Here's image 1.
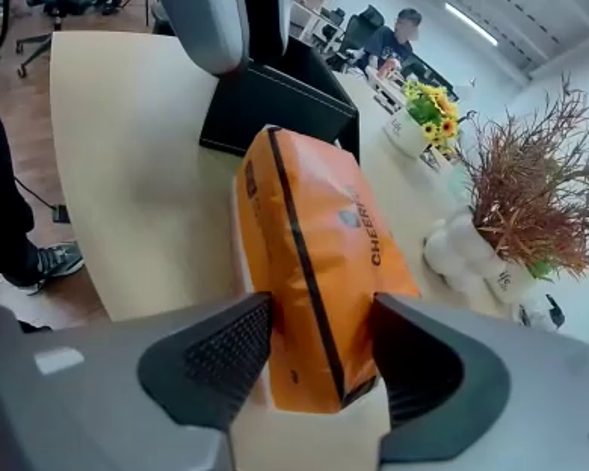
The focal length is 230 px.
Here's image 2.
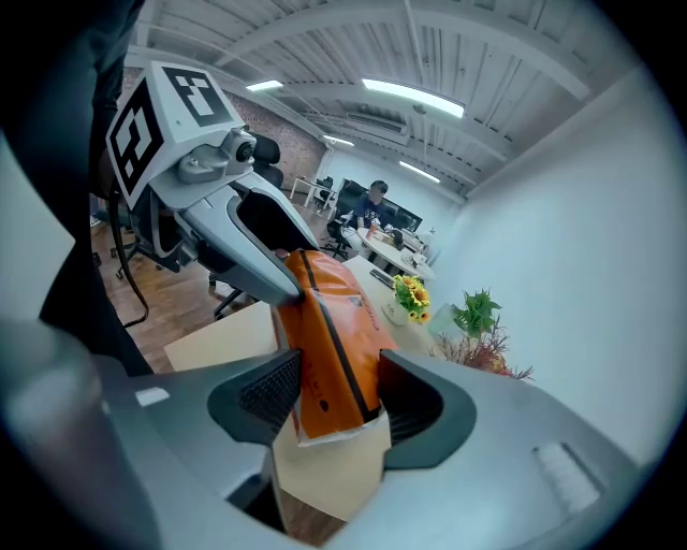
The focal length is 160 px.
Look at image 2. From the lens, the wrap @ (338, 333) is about 95 millimetres away.
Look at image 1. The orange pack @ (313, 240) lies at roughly 104 millimetres from the camera.
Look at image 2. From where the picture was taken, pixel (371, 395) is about 77 millimetres away.
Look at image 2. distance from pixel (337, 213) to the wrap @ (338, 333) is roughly 2503 millimetres
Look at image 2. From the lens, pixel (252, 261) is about 92 millimetres away.
